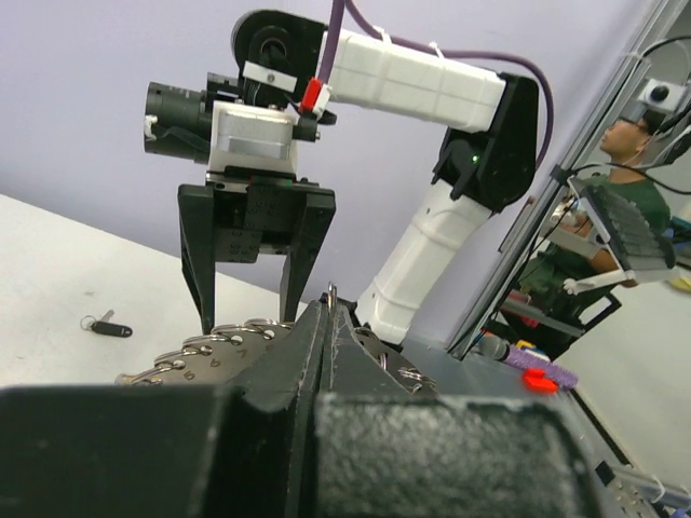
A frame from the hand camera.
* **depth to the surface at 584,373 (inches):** 91.8
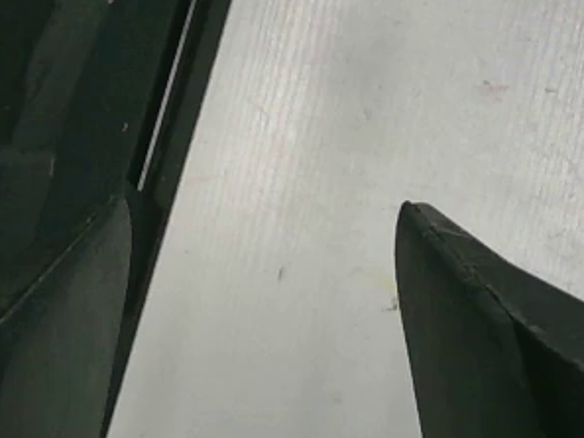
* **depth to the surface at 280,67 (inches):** 13.8
